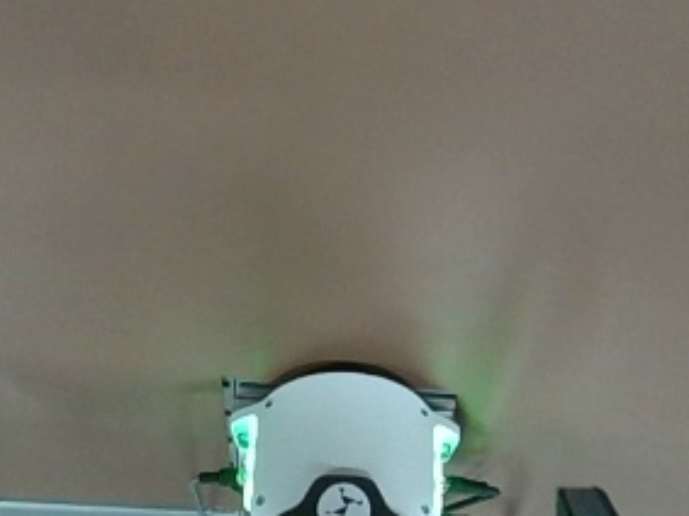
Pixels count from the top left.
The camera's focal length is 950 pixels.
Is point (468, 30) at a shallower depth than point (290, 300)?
Yes.
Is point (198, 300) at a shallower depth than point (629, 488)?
Yes.
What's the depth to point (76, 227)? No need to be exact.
0.65 meters.
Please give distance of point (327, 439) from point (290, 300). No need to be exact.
0.11 meters.
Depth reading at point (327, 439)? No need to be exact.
0.72 meters.
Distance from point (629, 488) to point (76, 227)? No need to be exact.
0.54 meters.
